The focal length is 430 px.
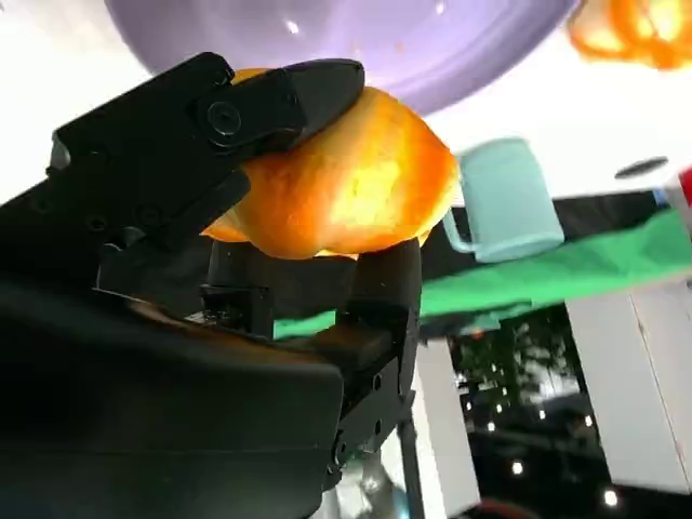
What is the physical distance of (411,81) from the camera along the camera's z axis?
24.9 cm

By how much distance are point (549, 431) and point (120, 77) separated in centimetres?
430.3

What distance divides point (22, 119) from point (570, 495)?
4518 millimetres

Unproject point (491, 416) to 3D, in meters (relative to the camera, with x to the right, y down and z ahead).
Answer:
(1.306, 1.380, 3.791)

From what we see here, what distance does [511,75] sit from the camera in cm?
27.7

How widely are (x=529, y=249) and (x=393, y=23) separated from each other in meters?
0.243

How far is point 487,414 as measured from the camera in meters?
3.793

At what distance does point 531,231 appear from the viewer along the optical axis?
34.7cm

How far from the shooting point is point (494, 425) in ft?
12.437

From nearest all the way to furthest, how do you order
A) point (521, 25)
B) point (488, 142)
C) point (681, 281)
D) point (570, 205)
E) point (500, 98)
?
point (521, 25) → point (500, 98) → point (488, 142) → point (570, 205) → point (681, 281)

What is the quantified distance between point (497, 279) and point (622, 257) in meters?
0.249

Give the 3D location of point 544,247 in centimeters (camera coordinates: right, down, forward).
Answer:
(17.8, -1.5, 37.8)

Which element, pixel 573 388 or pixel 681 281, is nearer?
pixel 681 281

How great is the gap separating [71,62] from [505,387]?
4.066 m

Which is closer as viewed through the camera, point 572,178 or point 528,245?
point 528,245

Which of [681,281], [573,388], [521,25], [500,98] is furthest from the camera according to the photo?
[573,388]

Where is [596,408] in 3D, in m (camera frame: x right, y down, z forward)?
(1.357, 0.786, 2.278)

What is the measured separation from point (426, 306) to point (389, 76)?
1.968ft

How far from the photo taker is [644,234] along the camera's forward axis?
79.6 cm

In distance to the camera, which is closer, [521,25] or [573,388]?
[521,25]

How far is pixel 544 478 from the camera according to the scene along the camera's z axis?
368.8 centimetres

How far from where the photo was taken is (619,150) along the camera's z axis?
1.408 ft

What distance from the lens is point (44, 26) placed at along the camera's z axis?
0.185m
